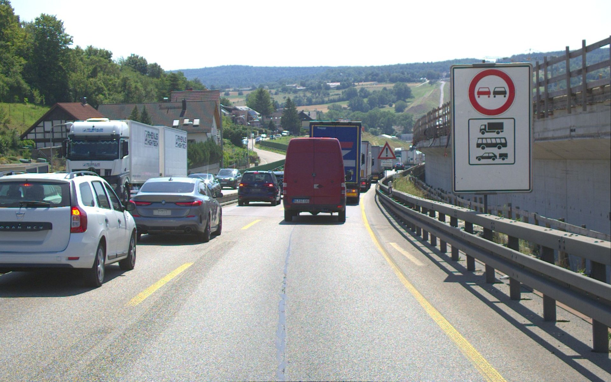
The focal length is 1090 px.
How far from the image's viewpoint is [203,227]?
23.1 m

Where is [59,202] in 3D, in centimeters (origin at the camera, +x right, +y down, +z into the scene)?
(-298, 19, 1330)

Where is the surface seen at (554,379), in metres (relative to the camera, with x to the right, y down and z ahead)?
(1.92, 1.46, 8.35)

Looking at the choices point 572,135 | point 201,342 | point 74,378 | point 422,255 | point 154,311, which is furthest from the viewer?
point 572,135

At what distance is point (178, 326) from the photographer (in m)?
11.1

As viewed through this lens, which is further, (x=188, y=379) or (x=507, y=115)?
(x=507, y=115)

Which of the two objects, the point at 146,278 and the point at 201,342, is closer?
the point at 201,342

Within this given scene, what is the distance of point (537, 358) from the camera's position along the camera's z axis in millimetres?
9270

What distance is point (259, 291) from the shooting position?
1443cm

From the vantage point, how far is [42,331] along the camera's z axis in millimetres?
10821

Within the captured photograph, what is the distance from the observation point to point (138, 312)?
12197 millimetres

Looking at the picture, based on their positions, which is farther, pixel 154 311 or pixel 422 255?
pixel 422 255

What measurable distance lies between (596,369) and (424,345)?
1712 millimetres

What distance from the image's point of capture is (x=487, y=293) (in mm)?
14524

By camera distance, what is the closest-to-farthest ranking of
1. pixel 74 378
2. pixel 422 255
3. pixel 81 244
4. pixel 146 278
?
pixel 74 378, pixel 81 244, pixel 146 278, pixel 422 255

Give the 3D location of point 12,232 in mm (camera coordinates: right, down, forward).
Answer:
(-3546, 555, 13294)

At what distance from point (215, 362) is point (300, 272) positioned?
7945 millimetres

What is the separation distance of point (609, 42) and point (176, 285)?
45.4ft

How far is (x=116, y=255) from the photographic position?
15.1 m

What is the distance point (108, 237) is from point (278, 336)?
4535mm

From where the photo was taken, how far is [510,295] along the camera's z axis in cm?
1412

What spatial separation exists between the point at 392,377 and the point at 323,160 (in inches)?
980

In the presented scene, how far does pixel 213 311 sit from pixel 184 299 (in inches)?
42.2
